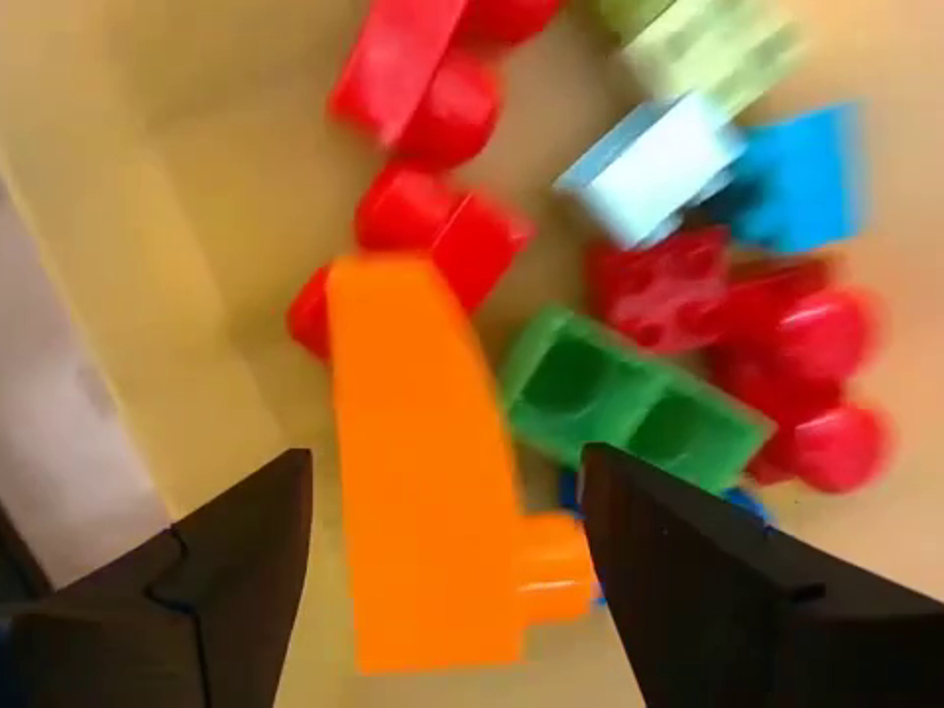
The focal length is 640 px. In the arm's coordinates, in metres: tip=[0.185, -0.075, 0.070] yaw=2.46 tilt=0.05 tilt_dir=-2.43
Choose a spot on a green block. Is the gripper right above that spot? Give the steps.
Green block: pixel (620, 394)
Spot straight below the gripper: (440, 421)
Offset right in the picture ≈ 0.048 m
Offset up in the picture ≈ -0.006 m (measured parallel to the ground, though from here the point appears above the landing spot)
Picture right, in the arm's axes = (cos(yaw), sin(yaw)) = (cos(2.46), sin(2.46)) = (-0.777, 0.630)
Picture up, in the arm's axes = (-sin(yaw), cos(yaw)) = (-0.630, -0.777)
Move = offset right · picture right + offset up · picture up = 0.048 · (-0.777, 0.630) + (-0.006) · (-0.630, -0.777) = (-0.034, 0.035) m
New position = tip + move = (0.185, -0.075) + (-0.034, 0.035) = (0.151, -0.040) m
Length of the move = √((-0.034)² + 0.035²) = 0.049 m
Lined up (within 0.02 m)? 0.049 ≥ 0.02, so no
